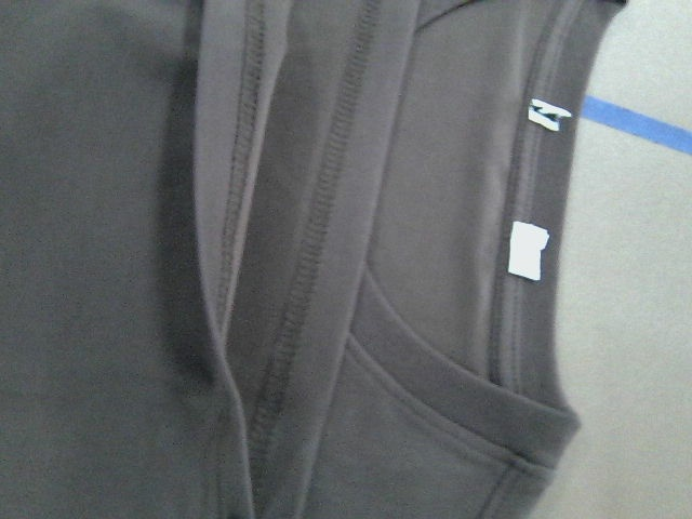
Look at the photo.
Operator: Depth order question: does the spot at (54, 500) come after the spot at (622, 43) going away from the camera?
Options: Yes | No
Robot: No
Operator: Give me the range from the camera to the spot at (596, 368).
Options: 9.1 cm | 63.7 cm | 17.4 cm | 33.3 cm
Robot: 17.4 cm
Operator: Quick one: depth of the spot at (607, 196)?
Options: 18.9 cm | 60.4 cm | 33.7 cm
Robot: 18.9 cm
Operator: How far into the scene is the spot at (131, 385), counting from the camera?
Options: 14.8 cm | 28.1 cm
Robot: 14.8 cm
